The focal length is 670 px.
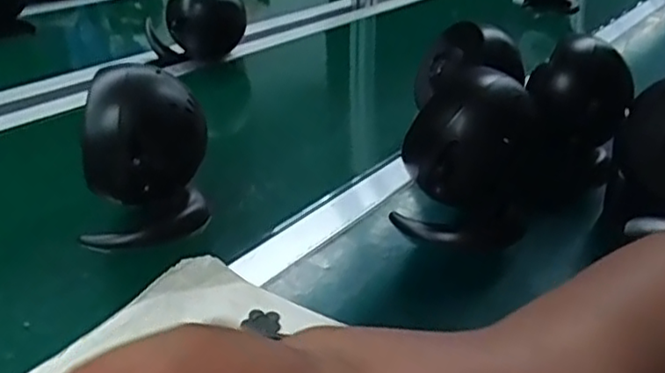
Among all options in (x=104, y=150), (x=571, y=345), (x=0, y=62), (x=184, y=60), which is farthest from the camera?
(x=0, y=62)

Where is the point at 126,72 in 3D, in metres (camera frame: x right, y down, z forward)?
(-0.162, -0.090, 0.534)

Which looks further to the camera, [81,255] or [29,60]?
[29,60]

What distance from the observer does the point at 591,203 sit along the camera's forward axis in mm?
608

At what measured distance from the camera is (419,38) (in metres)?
1.328

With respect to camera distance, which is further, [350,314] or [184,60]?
[184,60]

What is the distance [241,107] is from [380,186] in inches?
23.17

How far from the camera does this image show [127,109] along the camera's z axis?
0.518 meters

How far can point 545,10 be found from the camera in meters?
1.427

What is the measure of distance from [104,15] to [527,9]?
0.953 meters

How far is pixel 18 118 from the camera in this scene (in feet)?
2.371

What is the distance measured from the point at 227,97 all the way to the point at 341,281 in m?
0.647

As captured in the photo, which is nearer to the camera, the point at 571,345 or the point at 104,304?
the point at 571,345

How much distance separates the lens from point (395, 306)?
0.508 m

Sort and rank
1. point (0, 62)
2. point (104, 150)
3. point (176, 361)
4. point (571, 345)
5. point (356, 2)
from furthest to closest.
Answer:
point (356, 2) > point (0, 62) > point (104, 150) > point (571, 345) > point (176, 361)

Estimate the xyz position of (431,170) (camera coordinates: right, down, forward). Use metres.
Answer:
(0.077, -0.012, 0.514)

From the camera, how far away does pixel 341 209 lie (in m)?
0.602

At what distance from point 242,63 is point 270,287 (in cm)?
64.7

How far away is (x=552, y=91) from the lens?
62.7 centimetres

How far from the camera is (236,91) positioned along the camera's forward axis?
1.101 meters

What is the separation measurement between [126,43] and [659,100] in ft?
4.449

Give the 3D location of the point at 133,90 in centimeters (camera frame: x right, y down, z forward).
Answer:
(-15.4, -7.4, 52.2)

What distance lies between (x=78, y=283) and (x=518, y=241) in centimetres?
35.3
